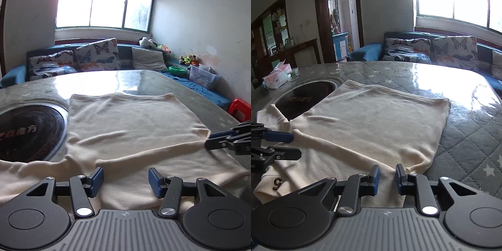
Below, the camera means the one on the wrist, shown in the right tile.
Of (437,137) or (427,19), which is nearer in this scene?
(437,137)

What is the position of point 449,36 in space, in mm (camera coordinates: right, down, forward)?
(893, -1157, 1392)

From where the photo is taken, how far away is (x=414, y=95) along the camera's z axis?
297 mm

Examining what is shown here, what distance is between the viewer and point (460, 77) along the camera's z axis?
0.414 meters

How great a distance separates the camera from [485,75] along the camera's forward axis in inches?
51.85

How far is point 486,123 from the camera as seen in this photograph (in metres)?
0.232

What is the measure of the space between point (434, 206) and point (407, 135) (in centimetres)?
15.6

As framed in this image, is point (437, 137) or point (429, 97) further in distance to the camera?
point (429, 97)

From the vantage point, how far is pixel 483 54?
1.368 m

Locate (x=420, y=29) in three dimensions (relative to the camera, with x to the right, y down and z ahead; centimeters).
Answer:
(67.2, -157.2, 185.9)

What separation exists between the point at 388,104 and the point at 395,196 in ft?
0.614

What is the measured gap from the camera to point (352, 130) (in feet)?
0.763

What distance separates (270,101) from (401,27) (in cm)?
197.0

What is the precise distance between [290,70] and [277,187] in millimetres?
729

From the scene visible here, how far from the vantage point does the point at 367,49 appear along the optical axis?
142.1 centimetres

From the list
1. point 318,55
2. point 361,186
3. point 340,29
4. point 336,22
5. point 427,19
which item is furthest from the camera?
point 340,29

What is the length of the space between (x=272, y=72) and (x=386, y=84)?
596 mm

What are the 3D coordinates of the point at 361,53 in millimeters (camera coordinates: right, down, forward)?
(-166, -754, 1353)

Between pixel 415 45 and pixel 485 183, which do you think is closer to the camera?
pixel 485 183

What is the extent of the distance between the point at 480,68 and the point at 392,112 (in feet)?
6.500

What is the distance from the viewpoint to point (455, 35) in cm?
172.8

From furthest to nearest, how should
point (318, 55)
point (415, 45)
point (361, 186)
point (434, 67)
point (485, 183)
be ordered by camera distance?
1. point (318, 55)
2. point (415, 45)
3. point (434, 67)
4. point (485, 183)
5. point (361, 186)

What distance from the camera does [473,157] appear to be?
177mm
